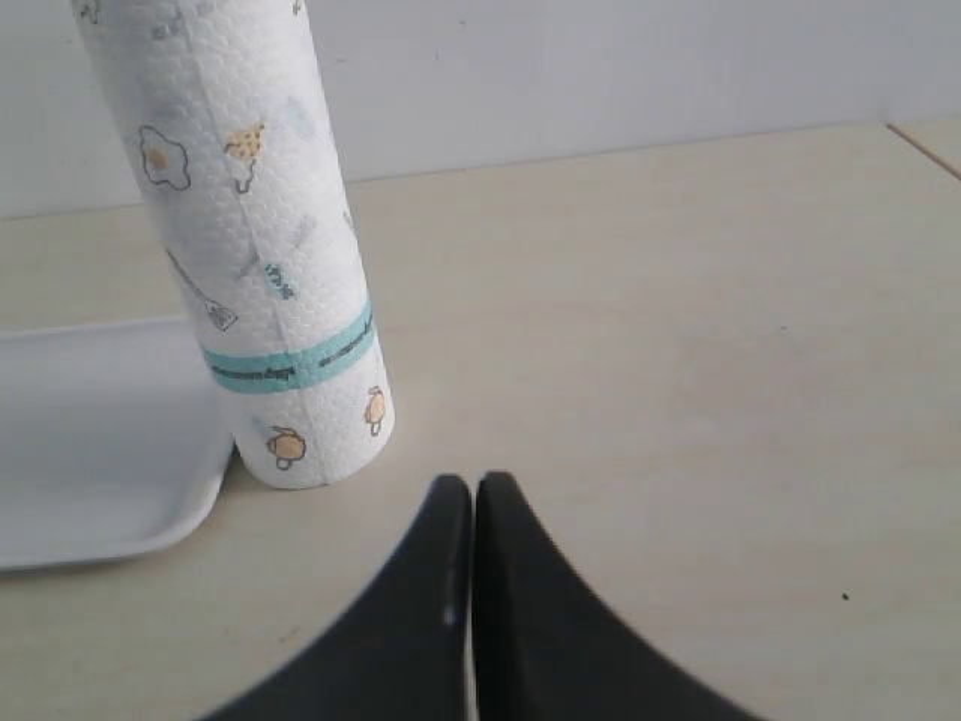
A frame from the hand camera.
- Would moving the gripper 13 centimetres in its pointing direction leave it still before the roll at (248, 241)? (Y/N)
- Y
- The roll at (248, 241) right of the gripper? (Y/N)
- N
